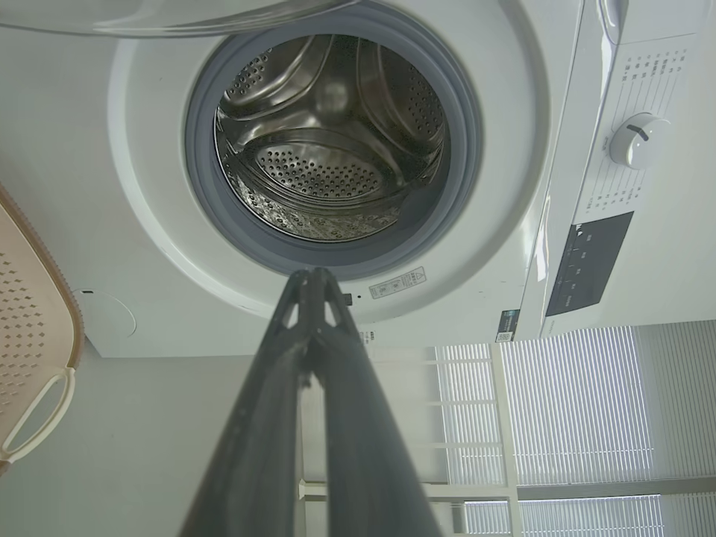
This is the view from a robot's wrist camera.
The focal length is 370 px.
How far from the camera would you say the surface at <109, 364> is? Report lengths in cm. 68.0
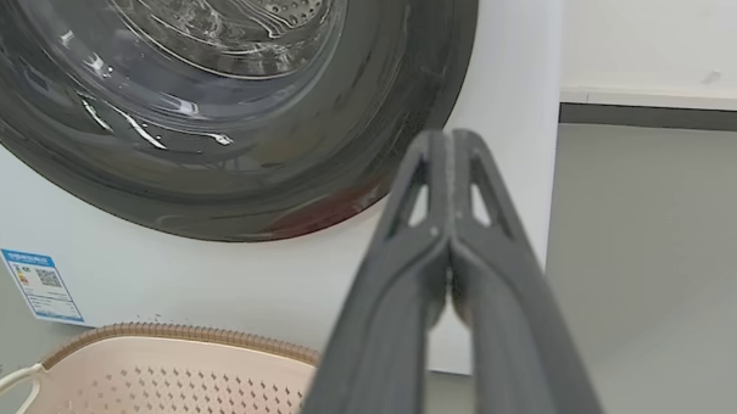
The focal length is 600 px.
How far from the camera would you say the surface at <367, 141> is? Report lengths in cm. 46.7
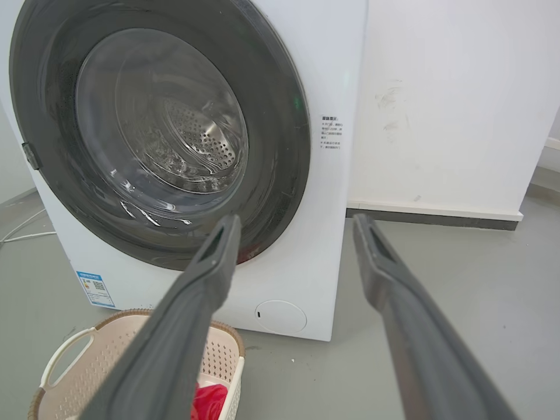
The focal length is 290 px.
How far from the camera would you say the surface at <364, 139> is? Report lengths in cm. 99.1
